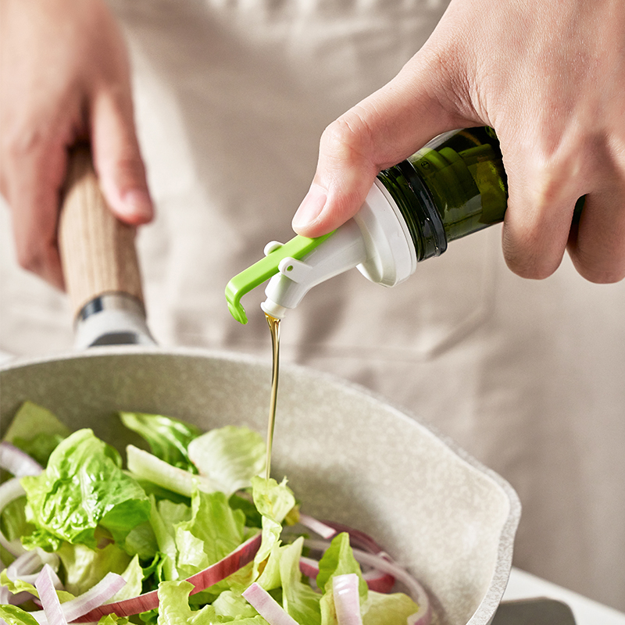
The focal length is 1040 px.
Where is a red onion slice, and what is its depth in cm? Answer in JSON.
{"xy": [357, 537], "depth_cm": 48.4}
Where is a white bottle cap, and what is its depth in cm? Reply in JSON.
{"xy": [348, 251], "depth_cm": 39.1}
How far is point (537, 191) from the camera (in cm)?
39.9
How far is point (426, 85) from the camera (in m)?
0.401
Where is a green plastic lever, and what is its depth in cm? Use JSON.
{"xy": [266, 271], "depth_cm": 37.9}
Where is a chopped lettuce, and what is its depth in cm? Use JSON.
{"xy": [82, 494], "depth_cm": 44.2}
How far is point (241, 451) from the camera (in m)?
0.490
